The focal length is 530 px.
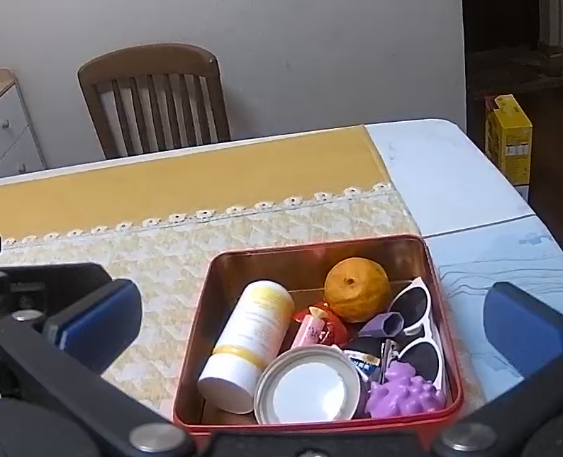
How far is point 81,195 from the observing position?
717 millimetres

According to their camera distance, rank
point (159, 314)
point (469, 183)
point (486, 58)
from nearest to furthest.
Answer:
point (159, 314), point (469, 183), point (486, 58)

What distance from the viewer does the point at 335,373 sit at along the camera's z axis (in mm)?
348

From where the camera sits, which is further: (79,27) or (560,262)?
(79,27)

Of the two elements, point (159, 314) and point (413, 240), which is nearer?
point (413, 240)

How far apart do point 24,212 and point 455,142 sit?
61.3 cm

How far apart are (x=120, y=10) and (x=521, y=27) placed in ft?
8.43

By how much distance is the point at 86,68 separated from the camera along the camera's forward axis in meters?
1.31

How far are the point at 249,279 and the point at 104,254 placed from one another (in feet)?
0.72

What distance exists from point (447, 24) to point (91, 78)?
3.265ft

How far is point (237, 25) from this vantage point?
51.83 inches

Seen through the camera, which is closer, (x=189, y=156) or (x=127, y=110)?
(x=189, y=156)

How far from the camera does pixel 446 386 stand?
341 mm

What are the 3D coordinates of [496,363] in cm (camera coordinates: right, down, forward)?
(16.6, 11.0, 38.2)

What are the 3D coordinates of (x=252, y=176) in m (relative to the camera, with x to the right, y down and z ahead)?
(-0.038, -0.068, 0.686)

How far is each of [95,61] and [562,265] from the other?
1244 mm

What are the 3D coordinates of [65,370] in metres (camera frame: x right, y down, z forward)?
(-0.032, 0.022, 0.073)

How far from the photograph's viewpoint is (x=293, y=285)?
0.47 metres

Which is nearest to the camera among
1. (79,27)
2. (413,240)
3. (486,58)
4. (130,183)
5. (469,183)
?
(413,240)

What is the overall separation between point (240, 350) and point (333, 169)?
0.34 metres

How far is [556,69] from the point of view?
2526 mm

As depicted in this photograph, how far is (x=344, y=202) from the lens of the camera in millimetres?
601

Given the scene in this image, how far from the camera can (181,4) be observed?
127.5 cm
